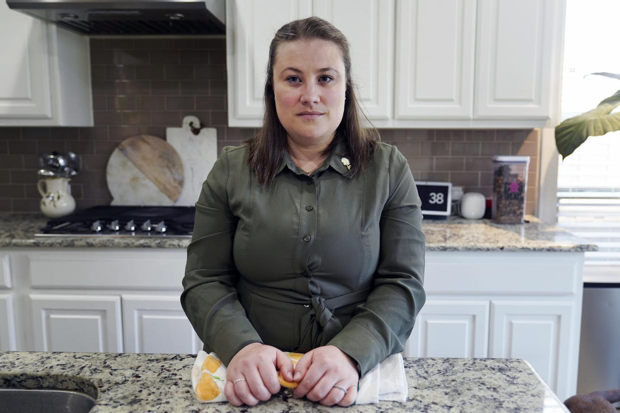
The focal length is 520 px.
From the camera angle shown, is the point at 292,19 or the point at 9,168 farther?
the point at 9,168

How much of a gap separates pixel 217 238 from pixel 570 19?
2.31m

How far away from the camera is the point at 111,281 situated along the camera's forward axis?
2.24 m

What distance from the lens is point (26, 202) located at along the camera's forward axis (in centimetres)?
287

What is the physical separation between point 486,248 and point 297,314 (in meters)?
1.23

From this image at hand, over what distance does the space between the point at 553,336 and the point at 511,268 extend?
0.35m

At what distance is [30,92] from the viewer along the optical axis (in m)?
2.44

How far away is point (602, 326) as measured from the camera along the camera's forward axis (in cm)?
233

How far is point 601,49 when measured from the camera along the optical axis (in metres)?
2.57

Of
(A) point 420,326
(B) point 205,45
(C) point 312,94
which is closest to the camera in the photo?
(C) point 312,94

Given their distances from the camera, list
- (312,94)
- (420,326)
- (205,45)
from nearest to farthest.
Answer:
(312,94), (420,326), (205,45)

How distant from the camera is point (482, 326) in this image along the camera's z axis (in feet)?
7.09

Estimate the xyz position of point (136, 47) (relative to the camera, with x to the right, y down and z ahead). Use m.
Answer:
(-0.91, -0.84, 2.74)

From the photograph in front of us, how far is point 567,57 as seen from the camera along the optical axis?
8.55ft

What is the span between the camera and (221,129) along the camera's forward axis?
9.10 ft

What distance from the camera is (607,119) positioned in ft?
6.56

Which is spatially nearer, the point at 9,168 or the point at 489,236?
the point at 489,236

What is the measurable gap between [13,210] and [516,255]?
2.60 metres

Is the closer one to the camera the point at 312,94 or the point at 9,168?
the point at 312,94

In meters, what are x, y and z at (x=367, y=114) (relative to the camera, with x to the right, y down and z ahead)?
(0.27, -0.42, 2.41)

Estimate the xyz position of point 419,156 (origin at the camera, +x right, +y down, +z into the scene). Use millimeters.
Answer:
(577, -266, 2752)

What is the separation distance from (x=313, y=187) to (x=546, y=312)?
1481 mm

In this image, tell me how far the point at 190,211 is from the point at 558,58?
6.18ft
